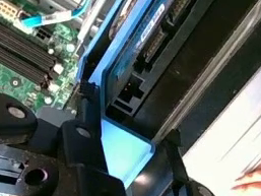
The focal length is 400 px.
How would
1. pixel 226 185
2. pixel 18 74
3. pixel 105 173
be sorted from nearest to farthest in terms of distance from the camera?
1. pixel 105 173
2. pixel 18 74
3. pixel 226 185

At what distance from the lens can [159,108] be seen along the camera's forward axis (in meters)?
0.151

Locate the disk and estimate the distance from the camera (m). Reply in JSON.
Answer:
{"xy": [181, 2], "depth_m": 0.139}

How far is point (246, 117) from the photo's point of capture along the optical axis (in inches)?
18.50

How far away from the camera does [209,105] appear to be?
0.267m

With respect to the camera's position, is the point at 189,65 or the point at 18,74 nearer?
the point at 189,65

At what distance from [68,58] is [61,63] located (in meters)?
0.013

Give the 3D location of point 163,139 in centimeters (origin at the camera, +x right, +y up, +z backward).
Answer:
(1.2, -1.6, -15.2)

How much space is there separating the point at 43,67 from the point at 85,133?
1.013 feet

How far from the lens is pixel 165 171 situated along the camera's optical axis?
13.6cm

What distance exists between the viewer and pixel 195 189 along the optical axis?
0.122 m

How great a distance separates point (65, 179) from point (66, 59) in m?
0.329

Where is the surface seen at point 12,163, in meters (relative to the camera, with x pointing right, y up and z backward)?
(-0.031, -0.017, -0.103)

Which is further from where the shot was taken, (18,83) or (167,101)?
(18,83)

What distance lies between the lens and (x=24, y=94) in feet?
1.406

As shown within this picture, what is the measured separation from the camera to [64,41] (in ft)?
1.339

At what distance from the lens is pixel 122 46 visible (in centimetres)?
16.0

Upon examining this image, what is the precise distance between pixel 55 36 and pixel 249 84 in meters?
0.214
